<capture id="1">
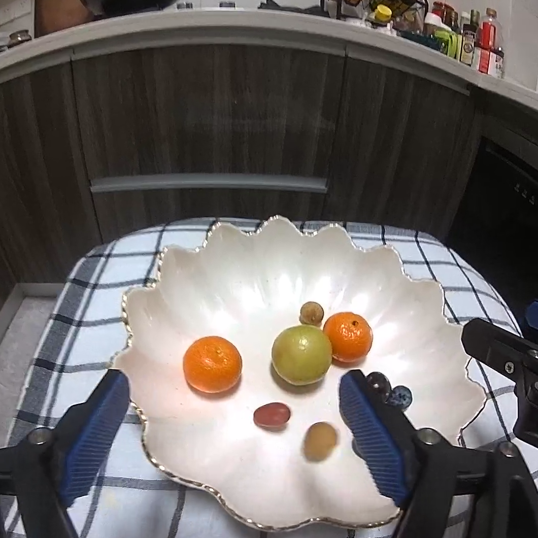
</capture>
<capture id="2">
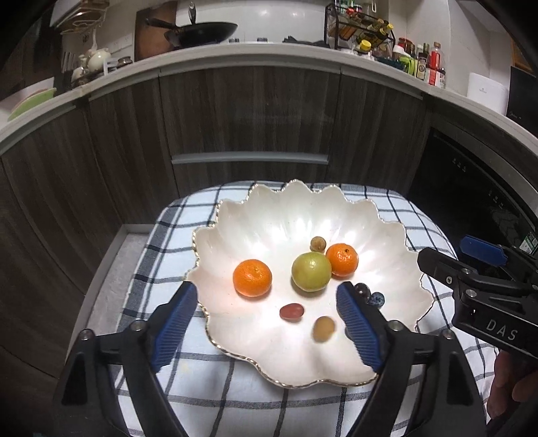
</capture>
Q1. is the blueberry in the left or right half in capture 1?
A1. Right

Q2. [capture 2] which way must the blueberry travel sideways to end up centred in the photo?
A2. Left

